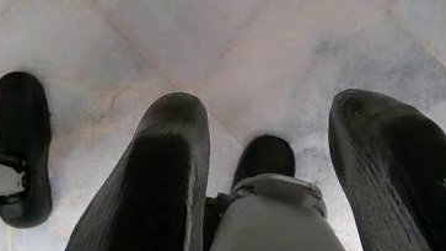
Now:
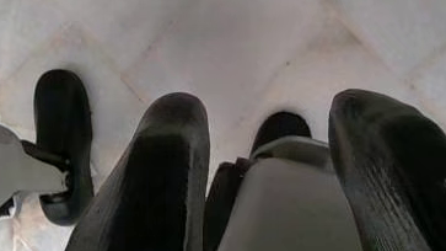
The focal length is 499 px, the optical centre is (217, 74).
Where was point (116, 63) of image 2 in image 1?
[100, 4]
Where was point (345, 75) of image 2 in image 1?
[325, 3]
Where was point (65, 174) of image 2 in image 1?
moved
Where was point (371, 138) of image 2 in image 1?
on the gripper
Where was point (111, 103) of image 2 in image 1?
[97, 44]
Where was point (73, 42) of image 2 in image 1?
out of view
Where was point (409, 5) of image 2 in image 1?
out of view
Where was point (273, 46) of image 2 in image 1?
out of view
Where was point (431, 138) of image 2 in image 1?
on the gripper
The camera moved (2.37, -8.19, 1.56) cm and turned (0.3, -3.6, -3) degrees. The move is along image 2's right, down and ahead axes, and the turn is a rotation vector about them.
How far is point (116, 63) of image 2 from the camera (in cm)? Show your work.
Same point in image 1: (100, 4)
Lens distortion: small
With the camera's turn undone = (100, 4) rotated by (-0.3, 3.6, 3) degrees = (136, 2)
Shift in y = 2 - 63 = -61 px
Pixels from centre = 2 - 74 = -72 px
Depth = (focal length * move down - pixels from centre * move ahead) / shift = (499 * (-8.19) - (-72) * 1.56) / (-61) = (-4086.81 - (-112.32)) / (-61) = -3974.49 / (-61) = 65.2 cm
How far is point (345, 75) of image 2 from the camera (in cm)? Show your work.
Same point in image 1: (325, 3)
Lens distortion: small
With the camera's turn undone = (325, 3) rotated by (-0.3, 3.6, 3) degrees = (362, 11)
Shift in y = 11 - 75 = -64 px
Pixels from centre = 11 - 74 = -63 px
Depth = (focal length * move down - pixels from centre * move ahead) / shift = (499 * (-8.19) - (-63) * 1.56) / (-64) = (-4086.81 - (-98.28)) / (-64) = -3988.53 / (-64) = 62.3 cm
